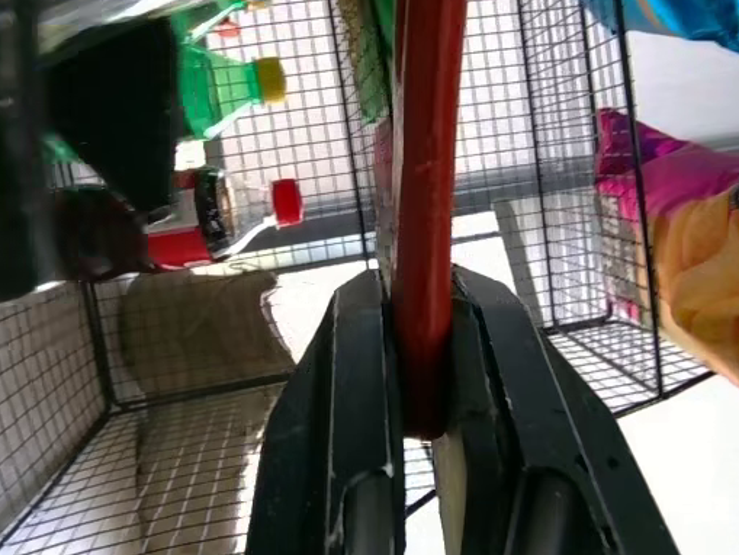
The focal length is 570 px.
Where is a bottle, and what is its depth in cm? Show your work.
Pixel: (222, 211)
Edges: (214, 169), (230, 254)
Span in pixels = √((230 - 214)² + (254 - 169)²) = 86 px
True span ≈ 5.4 cm
Depth = focal length × true span / span in pixels = 570 × 5.4 / 86 = 35.8 cm
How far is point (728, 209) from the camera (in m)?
0.27
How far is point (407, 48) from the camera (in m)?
0.07
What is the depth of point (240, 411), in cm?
41.3
